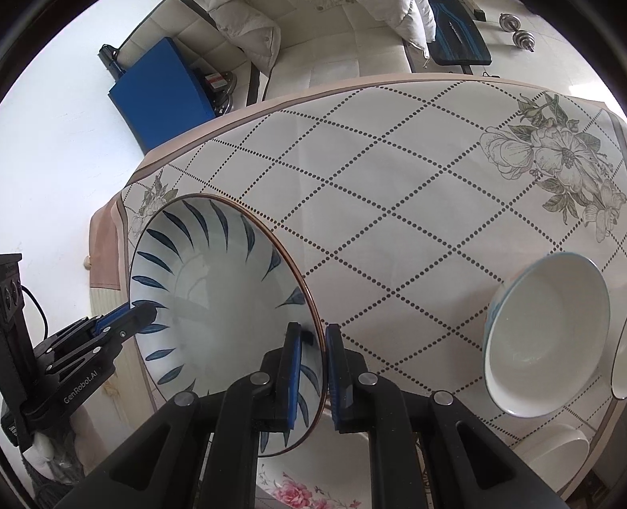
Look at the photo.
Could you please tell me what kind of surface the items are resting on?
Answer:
They are on a table covered with a pale cloth that has a diamond pattern and printed flowers.
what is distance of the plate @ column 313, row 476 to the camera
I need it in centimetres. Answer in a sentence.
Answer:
The plate @ column 313, row 476 lies at roughly 20.5 cm from the camera.
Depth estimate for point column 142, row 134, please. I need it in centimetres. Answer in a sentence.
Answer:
In this image, the depth of point column 142, row 134 is roughly 65.5 cm.
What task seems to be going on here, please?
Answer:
Picking up or moving dishes
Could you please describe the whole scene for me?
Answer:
A robot gripper is holding the rim of a white dish decorated with blue leaf-like marks, above a table with a patterned cloth. Other white dishes are on the table, including one with pink flowers, and a second robot arm is at the left. Beyond the table there are pale cushioned seats and a blue, flat-sided object.
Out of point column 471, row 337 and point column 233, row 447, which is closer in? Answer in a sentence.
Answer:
Of point column 233, row 447 and point column 471, row 337, the one nearer the lens is point column 233, row 447.
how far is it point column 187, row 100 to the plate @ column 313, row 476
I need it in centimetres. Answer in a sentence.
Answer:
The distance separating point column 187, row 100 and the plate @ column 313, row 476 is roughly 94.3 cm.
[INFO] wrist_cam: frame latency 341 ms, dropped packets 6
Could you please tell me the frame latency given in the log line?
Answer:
The frame latency is 341 ms.
